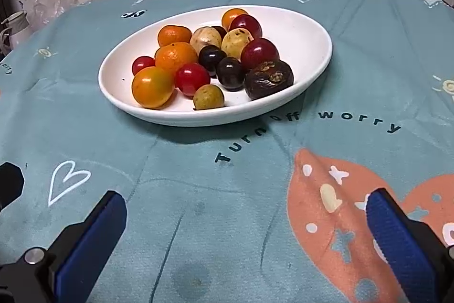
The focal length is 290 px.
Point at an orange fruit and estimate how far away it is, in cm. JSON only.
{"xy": [171, 33], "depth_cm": 33.9}
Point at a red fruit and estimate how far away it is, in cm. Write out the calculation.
Location: (192, 76)
Edge pixels: (178, 88), (203, 68)
Apparent size = sqrt((203 - 178)^2 + (88 - 68)^2) = 32 px
Actual size ≈ 3.1 cm
Distance = focal length * actual size / apparent size = 290 * 3.1 / 32 = 28.1 cm
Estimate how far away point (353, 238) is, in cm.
14.9
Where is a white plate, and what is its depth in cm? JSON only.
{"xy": [303, 44], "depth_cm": 33.2}
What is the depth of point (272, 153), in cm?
22.2
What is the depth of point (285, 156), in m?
0.218
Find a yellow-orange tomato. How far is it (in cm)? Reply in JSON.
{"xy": [152, 87], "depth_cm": 25.5}
